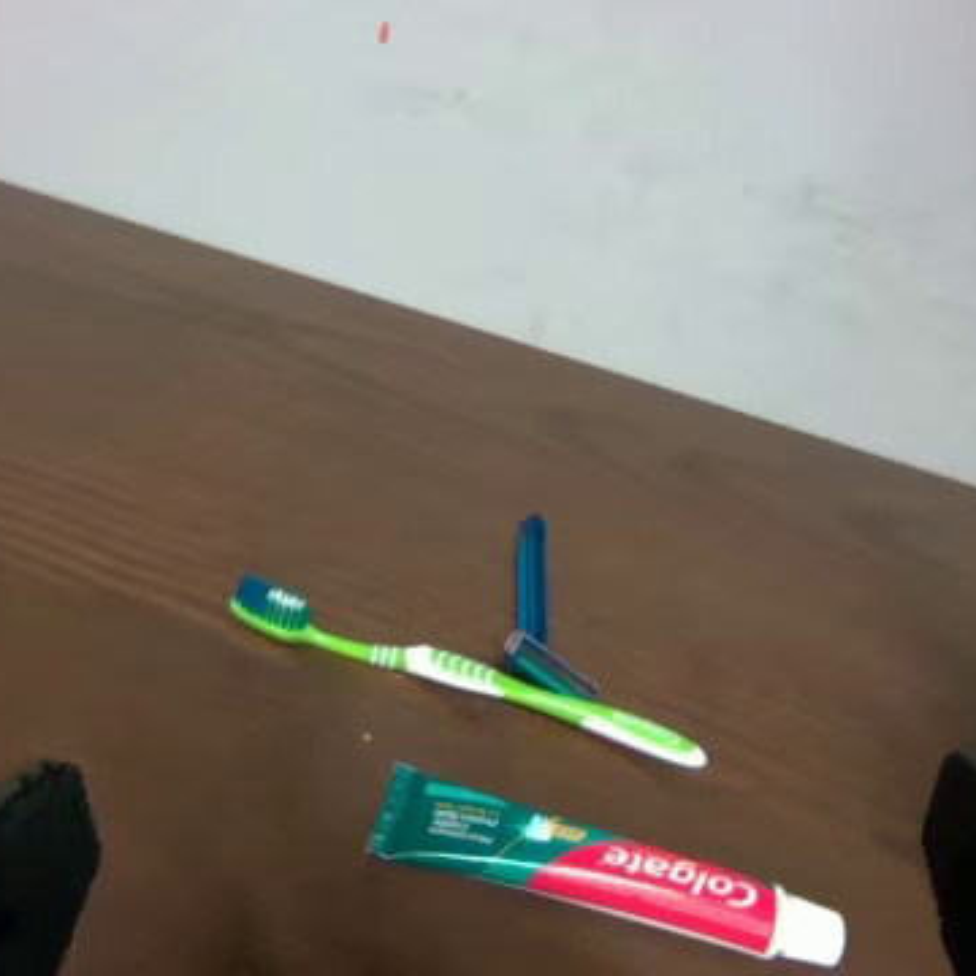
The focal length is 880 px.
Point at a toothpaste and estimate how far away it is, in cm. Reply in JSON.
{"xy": [448, 828], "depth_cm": 26.8}
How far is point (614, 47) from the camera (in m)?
0.516
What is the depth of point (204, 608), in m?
0.334
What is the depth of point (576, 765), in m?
0.314
